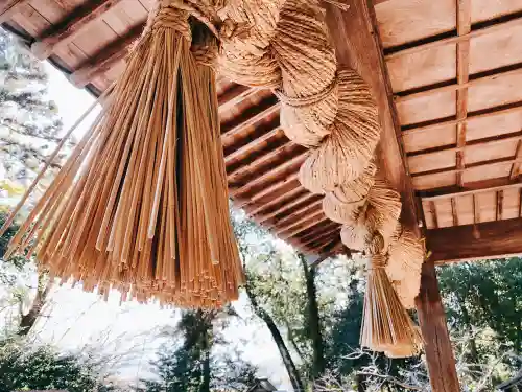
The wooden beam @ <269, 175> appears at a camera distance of 3.99 meters.
